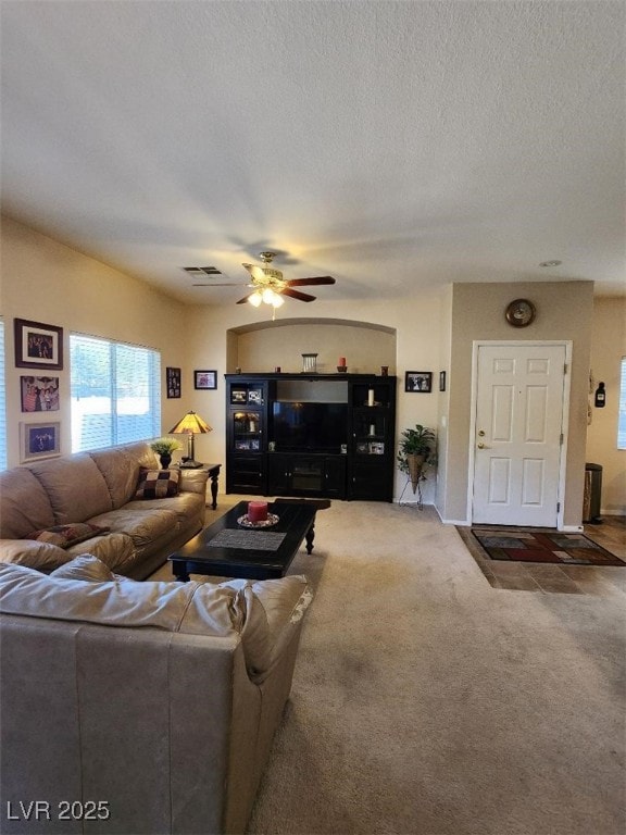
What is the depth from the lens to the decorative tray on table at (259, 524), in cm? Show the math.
Opposite edges: (237, 521), (278, 520)
True size across the line of sight ≈ 32.0 cm
Size in the image = √((278 - 237)² + (521 - 520)²) = 41 px
Focal length ≈ 400 px
Depth = focal length · true size / size in the image = 400 · 32.0 / 41 = 312.2 cm
